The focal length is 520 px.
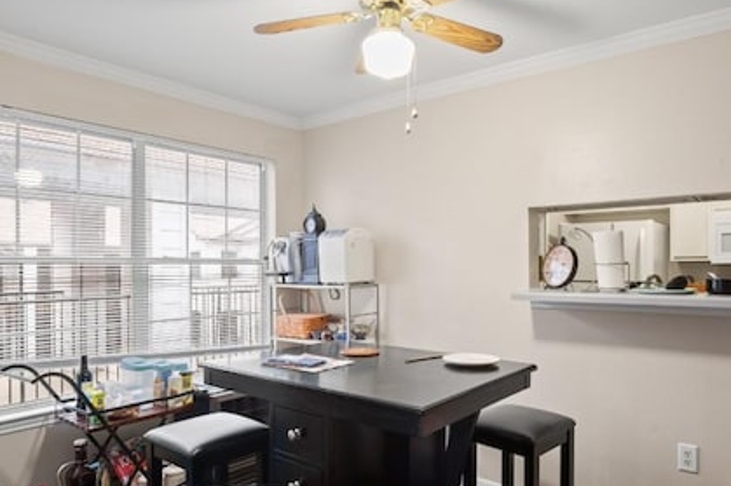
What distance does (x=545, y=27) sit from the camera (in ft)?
8.23

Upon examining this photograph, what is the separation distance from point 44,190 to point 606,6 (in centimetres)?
306

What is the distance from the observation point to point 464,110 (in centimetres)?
323

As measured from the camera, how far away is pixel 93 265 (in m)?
3.22

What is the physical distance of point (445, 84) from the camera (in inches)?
129

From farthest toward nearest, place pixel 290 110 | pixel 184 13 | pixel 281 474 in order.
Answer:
pixel 290 110, pixel 184 13, pixel 281 474

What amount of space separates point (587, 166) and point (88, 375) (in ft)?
9.62

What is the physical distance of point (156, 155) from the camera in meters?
3.53

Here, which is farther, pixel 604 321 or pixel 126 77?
pixel 126 77

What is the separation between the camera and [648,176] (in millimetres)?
2497

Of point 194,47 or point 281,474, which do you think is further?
point 194,47

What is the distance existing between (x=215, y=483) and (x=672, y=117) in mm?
2749

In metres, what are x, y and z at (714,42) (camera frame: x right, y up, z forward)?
(1.63, 0.93, 2.33)

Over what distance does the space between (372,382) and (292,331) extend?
6.96 feet

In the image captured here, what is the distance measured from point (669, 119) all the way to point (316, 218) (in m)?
2.33

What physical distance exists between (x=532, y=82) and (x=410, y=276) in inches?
56.2

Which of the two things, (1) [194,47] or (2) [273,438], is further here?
(1) [194,47]

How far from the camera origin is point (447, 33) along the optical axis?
209 cm

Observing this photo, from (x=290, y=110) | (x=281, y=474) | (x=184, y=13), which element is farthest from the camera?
(x=290, y=110)

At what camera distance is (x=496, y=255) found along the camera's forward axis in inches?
120

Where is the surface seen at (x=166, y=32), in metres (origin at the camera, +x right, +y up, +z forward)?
(-0.98, 1.05, 2.73)

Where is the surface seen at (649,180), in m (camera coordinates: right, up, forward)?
(1.43, 0.31, 2.49)

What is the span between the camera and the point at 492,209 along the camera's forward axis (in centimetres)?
307
